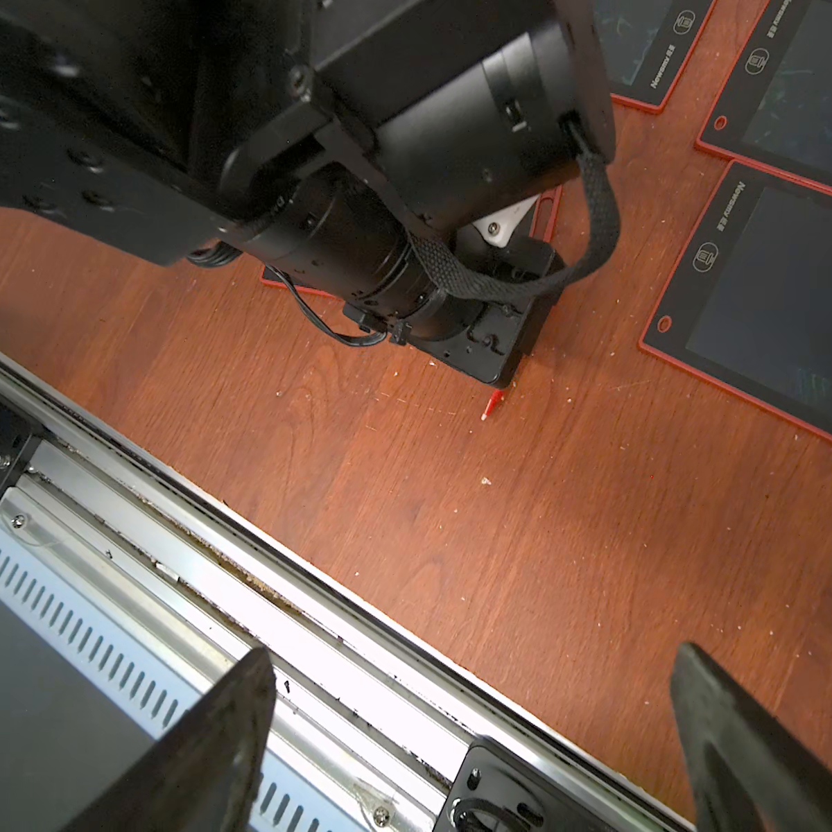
Tell me whether the jaws would still fall short of the writing tablet @ 648,32 once pushed 0.76 m along their axis. True or false?
False
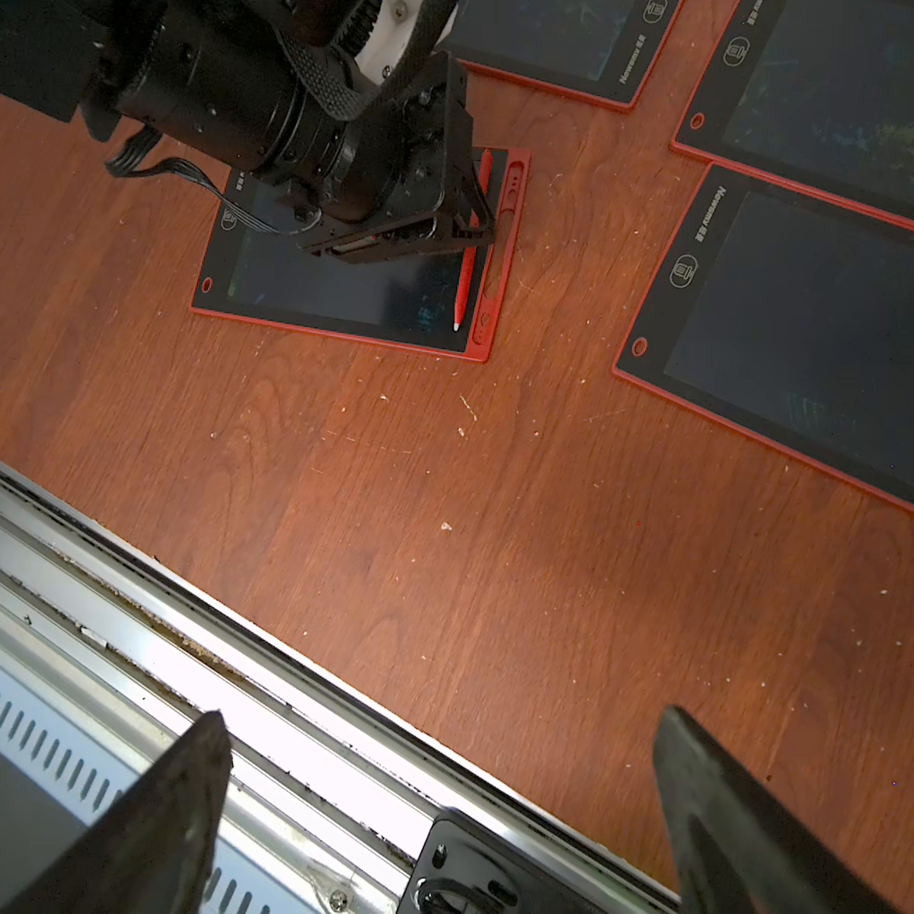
Tell me whether the jaws would still fall short of the writing tablet @ 584,49 once pushed 0.17 m along their axis. True or false?
True
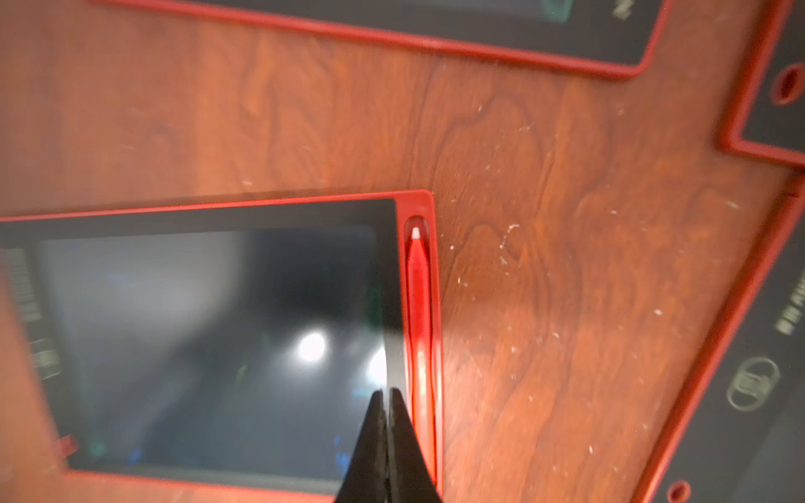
Tell me whether the jaws would still fall short of the tablet @ 216,323 once pushed 0.02 m along their axis. True or false?
True
